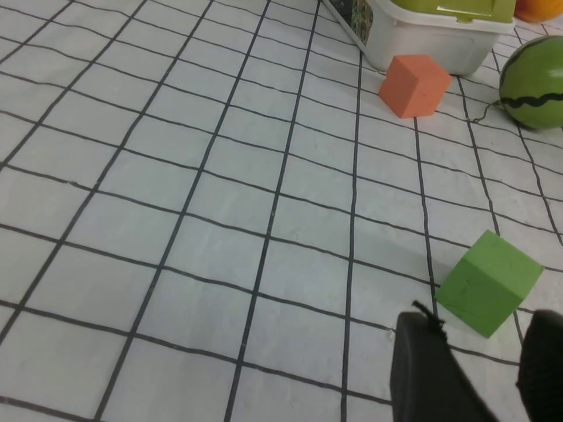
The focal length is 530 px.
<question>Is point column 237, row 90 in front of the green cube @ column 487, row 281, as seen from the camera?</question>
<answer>no</answer>
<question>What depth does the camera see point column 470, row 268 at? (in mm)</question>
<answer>I'd estimate 273 millimetres.</answer>
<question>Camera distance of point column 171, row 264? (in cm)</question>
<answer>I'd estimate 26.5 centimetres.</answer>
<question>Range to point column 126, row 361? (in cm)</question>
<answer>It's about 22.2 centimetres away.</answer>
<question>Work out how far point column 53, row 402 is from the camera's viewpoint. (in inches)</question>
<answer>Its depth is about 8.0 inches.</answer>
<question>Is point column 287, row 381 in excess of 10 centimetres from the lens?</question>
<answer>yes</answer>
